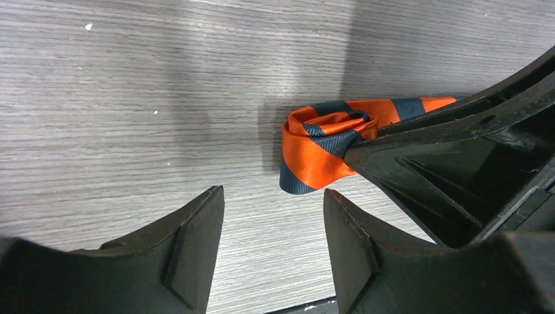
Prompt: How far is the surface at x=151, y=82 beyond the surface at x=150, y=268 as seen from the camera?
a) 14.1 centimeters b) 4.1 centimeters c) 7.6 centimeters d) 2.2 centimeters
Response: c

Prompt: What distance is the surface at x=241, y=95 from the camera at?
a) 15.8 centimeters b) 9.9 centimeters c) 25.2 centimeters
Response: a

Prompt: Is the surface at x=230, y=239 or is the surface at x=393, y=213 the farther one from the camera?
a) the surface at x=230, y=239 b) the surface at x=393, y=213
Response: b

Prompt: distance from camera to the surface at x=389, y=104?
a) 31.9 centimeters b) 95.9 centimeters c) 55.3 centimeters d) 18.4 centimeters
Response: d

